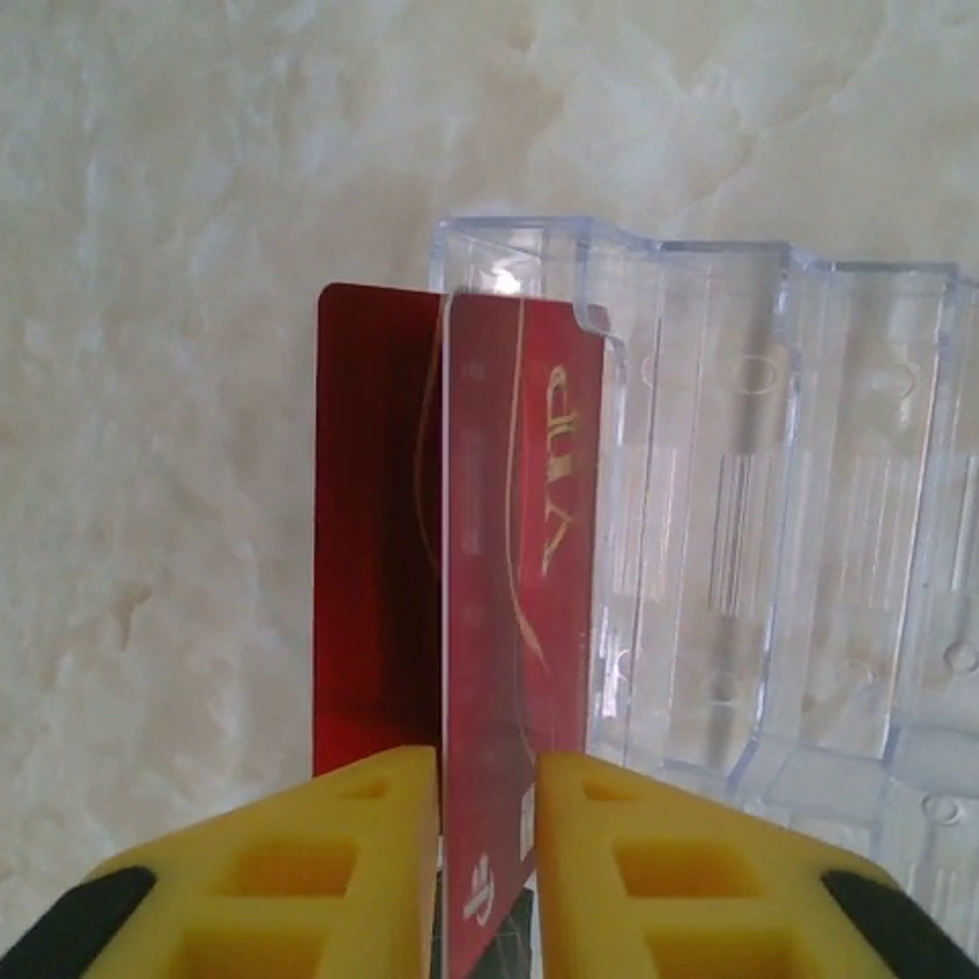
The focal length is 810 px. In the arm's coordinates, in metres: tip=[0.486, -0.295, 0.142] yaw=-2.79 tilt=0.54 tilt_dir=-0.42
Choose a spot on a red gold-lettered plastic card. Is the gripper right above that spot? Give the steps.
Red gold-lettered plastic card: pixel (525, 531)
Spot straight below the gripper: (531, 742)
Gap right in the picture ≈ -0.004 m
Gap up in the picture ≈ 0.027 m
Picture right, in the arm's axes = (cos(yaw), sin(yaw)) = (cos(-2.79), sin(-2.79)) = (-0.939, -0.344)
Picture up, in the arm's axes = (-sin(yaw), cos(yaw)) = (0.344, -0.939)
Move = gap right · picture right + gap up · picture up = -0.004 · (-0.939, -0.344) + 0.027 · (0.344, -0.939) = (0.013, -0.024) m
Goal = tip + move = (0.486, -0.295) + (0.013, -0.024) = (0.499, -0.319) m
Length of the move = √(0.013² + (-0.024)²) = 0.027 m
Lined up (within 0.02 m)? 0.027 ≥ 0.02, so no
